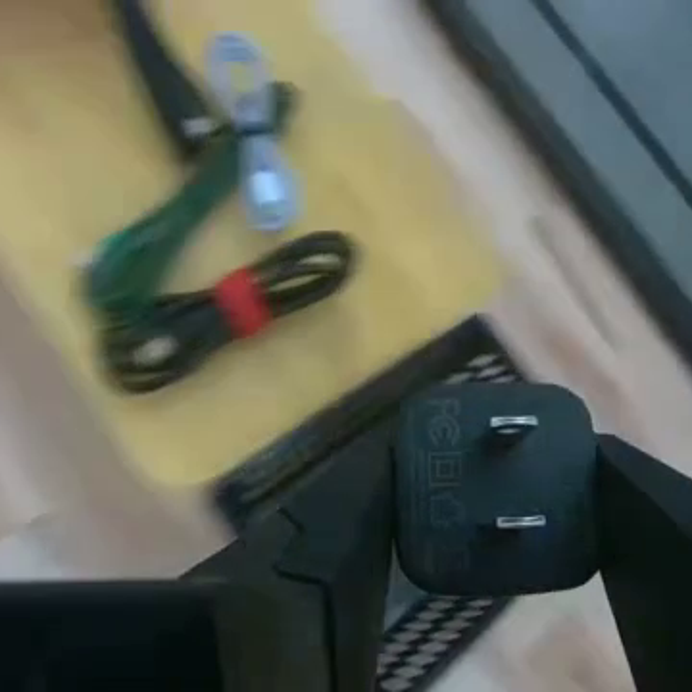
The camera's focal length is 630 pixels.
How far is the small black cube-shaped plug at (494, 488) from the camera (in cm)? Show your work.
Actual size ≈ 3.1 cm
Opposite edges: (493, 385), (497, 595)
Size in pixels = sqrt((497 - 493)^2 + (595 - 385)^2) = 210 px
Distance = focal length * actual size / size in pixels = 630 * 3.1 / 210 = 9.3 cm
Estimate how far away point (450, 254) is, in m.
0.380
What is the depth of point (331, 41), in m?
0.401
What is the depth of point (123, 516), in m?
0.265
